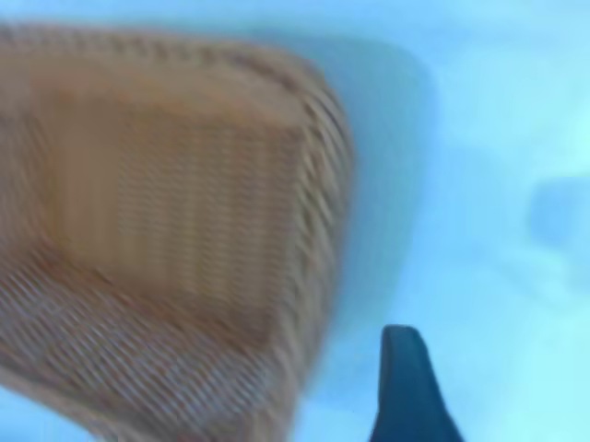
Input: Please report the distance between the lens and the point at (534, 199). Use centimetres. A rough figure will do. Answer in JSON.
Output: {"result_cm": 24}
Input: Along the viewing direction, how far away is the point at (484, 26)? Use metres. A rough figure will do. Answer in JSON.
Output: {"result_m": 0.23}
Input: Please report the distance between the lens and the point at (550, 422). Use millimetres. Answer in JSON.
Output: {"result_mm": 256}
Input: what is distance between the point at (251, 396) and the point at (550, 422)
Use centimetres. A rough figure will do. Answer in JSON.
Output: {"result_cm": 14}
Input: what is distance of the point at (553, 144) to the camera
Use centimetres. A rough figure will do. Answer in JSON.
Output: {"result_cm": 23}
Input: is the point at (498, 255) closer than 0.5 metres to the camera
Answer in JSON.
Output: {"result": true}
